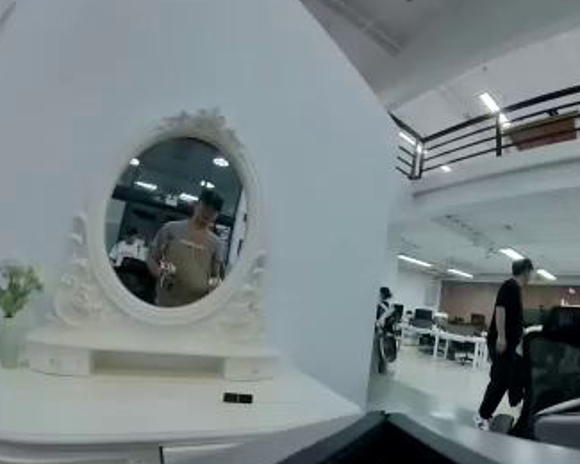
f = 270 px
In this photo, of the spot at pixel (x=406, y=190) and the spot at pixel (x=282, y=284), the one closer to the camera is the spot at pixel (x=282, y=284).
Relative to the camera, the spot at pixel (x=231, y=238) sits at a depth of 99 centimeters.
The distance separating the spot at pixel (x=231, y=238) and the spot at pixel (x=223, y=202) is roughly 13 centimeters.
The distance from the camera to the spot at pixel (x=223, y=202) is 100 centimeters.
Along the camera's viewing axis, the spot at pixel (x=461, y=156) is 318 centimeters out.
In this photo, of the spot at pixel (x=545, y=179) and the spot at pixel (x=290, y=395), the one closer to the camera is the spot at pixel (x=290, y=395).
